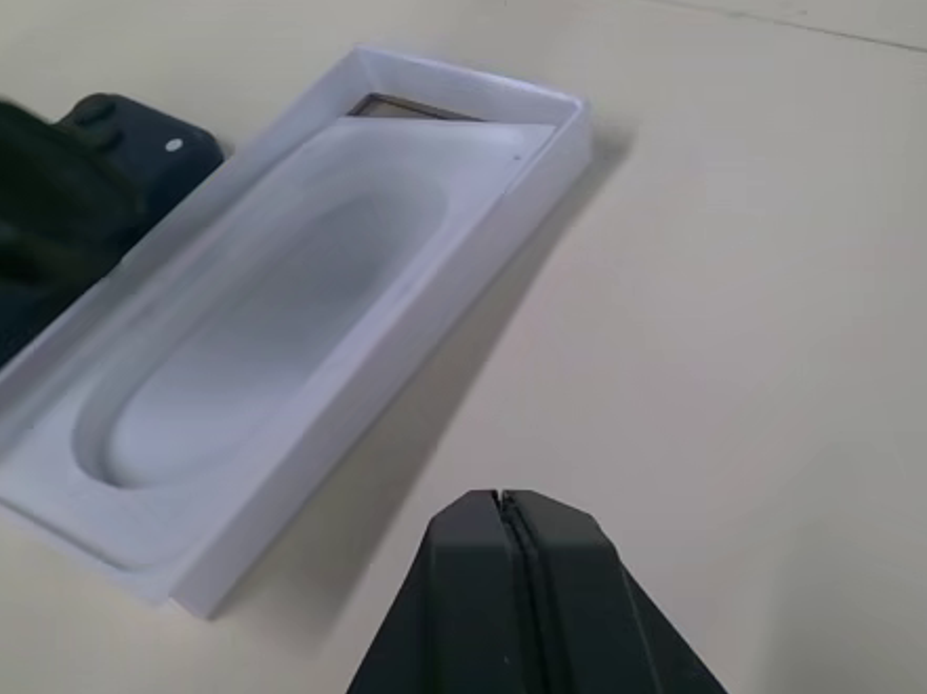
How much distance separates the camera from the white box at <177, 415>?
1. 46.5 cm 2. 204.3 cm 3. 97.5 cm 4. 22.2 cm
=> 4
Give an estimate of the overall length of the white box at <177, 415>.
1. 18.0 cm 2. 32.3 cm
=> 1
